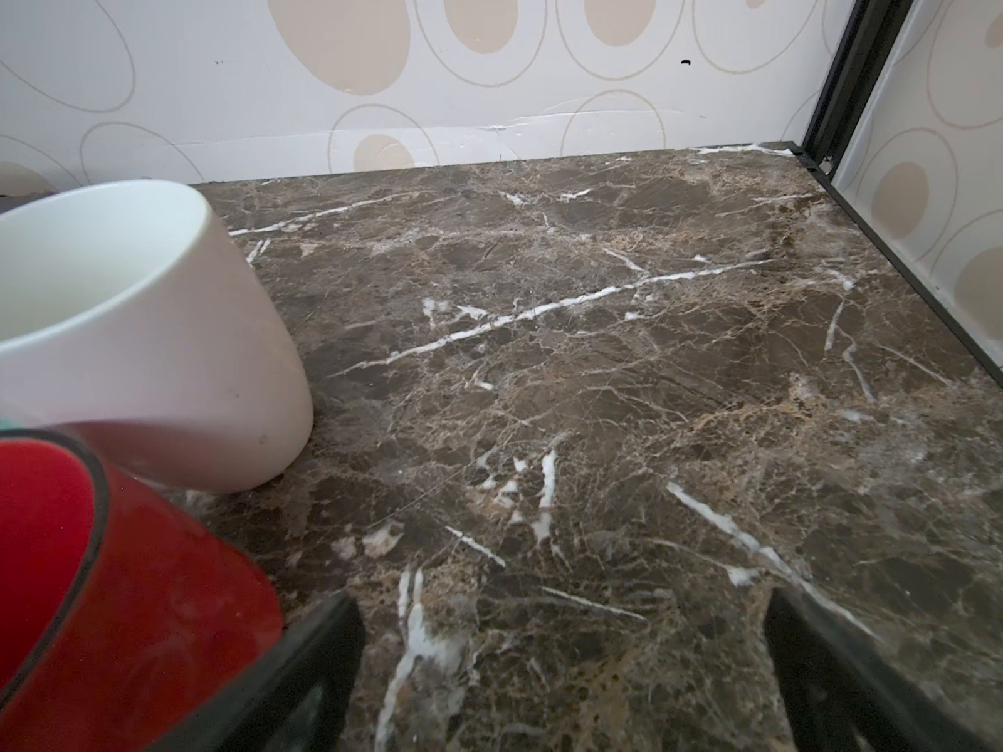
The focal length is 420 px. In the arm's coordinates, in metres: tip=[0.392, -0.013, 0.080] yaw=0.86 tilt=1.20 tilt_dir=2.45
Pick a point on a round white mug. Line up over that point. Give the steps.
Round white mug: at (128, 340)
Spot straight below the gripper: (571, 671)
Offset right in the image ≈ -0.122 m
Offset up in the image ≈ 0.057 m
Image right, in the arm's axes = (cos(yaw), sin(yaw)) = (cos(0.86), sin(0.86)) = (0.652, 0.758)
Image up, in the arm's axes = (-sin(yaw), cos(yaw)) = (-0.758, 0.652)
Move = offset right × image right + offset up × image up = -0.122 × (0.652, 0.758) + 0.057 × (-0.758, 0.652) = (-0.123, -0.055) m
New position = tip + move = (0.392, -0.013) + (-0.123, -0.055) = (0.269, -0.068) m
Distance to move = √((-0.123)² + (-0.055)²) = 0.135 m
Lined up to begin with (within 0.02 m)? 0.135 ≥ 0.02, so no
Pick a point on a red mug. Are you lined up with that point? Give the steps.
Red mug: at (120, 612)
Spot straight below the gripper: (571, 671)
Offset right in the image ≈ -0.099 m
Offset up in the image ≈ -0.002 m
Image right, in the arm's axes = (cos(yaw), sin(yaw)) = (cos(0.86), sin(0.86)) = (0.652, 0.758)
Image up, in the arm's axes = (-sin(yaw), cos(yaw)) = (-0.758, 0.652)
Move = offset right × image right + offset up × image up = -0.099 × (0.652, 0.758) + (-0.002) × (-0.758, 0.652) = (-0.063, -0.076) m
New position = tip + move = (0.392, -0.013) + (-0.063, -0.076) = (0.329, -0.089) m
Distance to move = √((-0.063)² + (-0.076)²) = 0.099 m
Lined up (within 0.02 m)? 0.099 ≥ 0.02, so no
